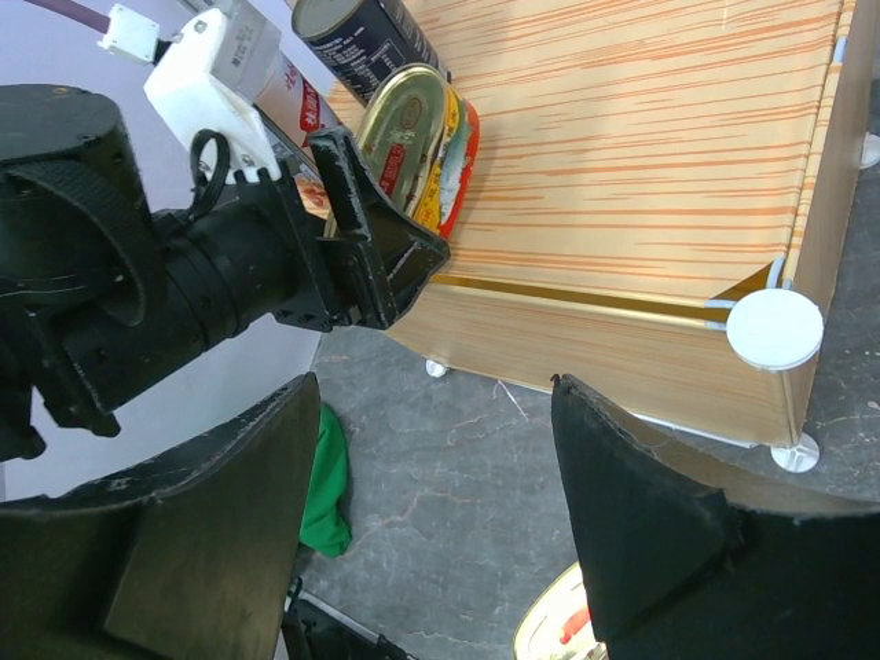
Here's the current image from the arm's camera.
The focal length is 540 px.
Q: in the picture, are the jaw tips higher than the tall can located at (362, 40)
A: no
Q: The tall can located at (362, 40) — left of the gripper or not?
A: yes
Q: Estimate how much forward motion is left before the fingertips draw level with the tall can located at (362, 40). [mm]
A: 304
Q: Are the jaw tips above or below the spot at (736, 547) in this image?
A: above
